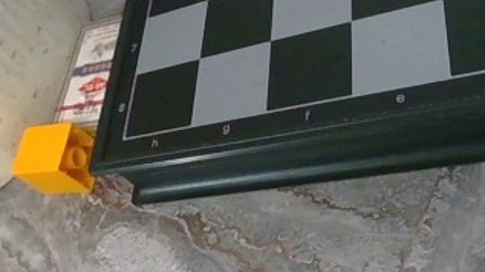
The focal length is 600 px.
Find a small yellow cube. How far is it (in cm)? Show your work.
Position in the image: (54, 159)
Edge pixels: (53, 124), (53, 193)
Span in the image = 193 - 124 = 69 px
Real span: about 4.2 cm
Depth = focal length * real span / span in the image = 600 * 4.2 / 69 = 36.5 cm
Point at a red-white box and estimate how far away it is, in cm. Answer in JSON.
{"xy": [91, 69], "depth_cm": 38.4}
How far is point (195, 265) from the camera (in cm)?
29.9
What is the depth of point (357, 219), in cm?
26.9
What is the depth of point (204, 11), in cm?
32.2
